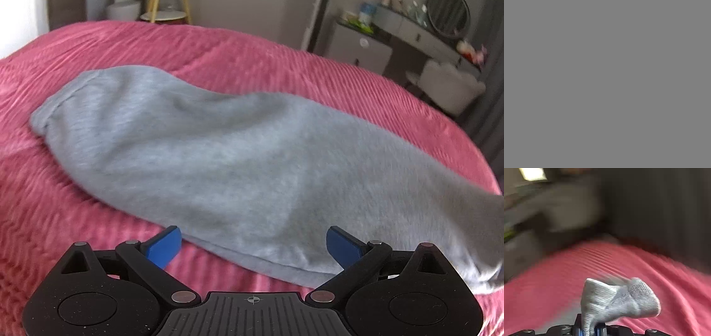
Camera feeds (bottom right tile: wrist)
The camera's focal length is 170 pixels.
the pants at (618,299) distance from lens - 12.2 centimetres
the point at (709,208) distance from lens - 73.1 centimetres
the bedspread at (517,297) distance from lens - 43.4 centimetres
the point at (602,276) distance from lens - 37.7 centimetres
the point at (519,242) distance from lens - 130.0 centimetres
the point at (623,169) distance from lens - 111.7 centimetres
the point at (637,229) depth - 136.6 centimetres
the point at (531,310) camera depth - 35.6 centimetres
